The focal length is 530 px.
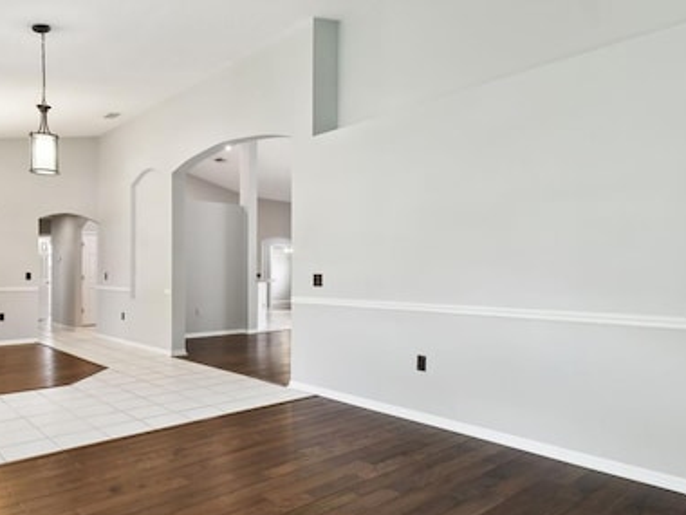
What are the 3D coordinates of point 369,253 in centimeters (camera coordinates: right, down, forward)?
(20, -2, 453)

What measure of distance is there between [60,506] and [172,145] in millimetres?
5232

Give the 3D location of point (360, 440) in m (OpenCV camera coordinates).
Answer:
(0.11, 1.25, 3.60)

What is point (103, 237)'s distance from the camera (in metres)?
8.44

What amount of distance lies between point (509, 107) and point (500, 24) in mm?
687

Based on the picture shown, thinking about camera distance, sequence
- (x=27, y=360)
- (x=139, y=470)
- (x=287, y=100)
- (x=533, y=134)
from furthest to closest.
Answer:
1. (x=27, y=360)
2. (x=287, y=100)
3. (x=533, y=134)
4. (x=139, y=470)

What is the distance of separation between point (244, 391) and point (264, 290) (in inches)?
302

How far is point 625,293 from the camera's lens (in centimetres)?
322

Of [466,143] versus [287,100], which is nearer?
[466,143]

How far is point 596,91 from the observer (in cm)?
336

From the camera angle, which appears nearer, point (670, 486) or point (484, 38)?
point (670, 486)

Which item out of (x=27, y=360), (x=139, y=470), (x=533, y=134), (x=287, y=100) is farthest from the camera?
(x=27, y=360)

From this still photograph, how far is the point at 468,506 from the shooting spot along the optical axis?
263cm

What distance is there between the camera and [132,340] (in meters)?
7.66

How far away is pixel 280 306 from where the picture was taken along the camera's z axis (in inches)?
634

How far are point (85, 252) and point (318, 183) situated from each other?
291 inches

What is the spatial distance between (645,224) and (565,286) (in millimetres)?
537

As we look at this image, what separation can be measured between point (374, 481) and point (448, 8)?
3.41 meters

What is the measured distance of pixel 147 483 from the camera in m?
2.74

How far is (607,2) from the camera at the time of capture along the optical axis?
3.53 m

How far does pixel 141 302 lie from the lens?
7.48 metres

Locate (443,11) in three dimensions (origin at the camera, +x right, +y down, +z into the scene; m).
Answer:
(0.72, -1.82, 4.28)
